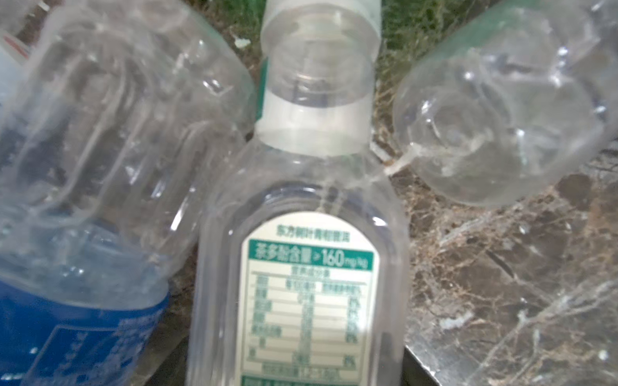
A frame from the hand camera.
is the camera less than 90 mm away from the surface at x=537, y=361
No.
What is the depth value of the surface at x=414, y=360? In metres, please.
It's roughly 0.082 m from the lens.
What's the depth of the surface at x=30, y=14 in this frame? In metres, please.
Somewhere near 0.111 m.
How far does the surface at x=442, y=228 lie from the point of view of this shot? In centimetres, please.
The depth is 12.5 cm.
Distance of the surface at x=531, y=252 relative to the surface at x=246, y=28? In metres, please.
Somewhere around 0.164 m.
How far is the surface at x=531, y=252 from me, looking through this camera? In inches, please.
Its depth is about 5.1 in.
